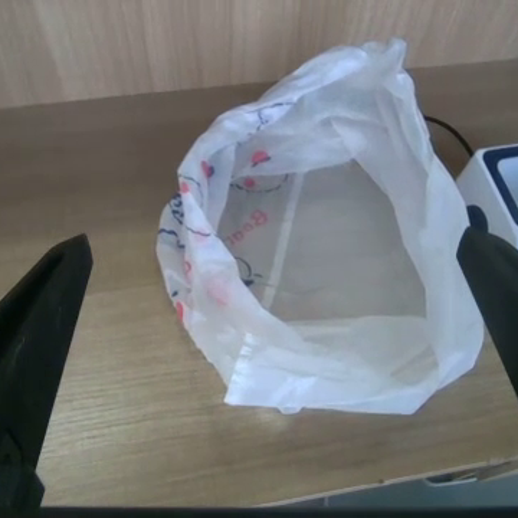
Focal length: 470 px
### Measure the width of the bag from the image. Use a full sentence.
In reality, the bag is 240 mm wide.

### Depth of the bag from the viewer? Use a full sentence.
The camera is separated from the bag by 426 mm.

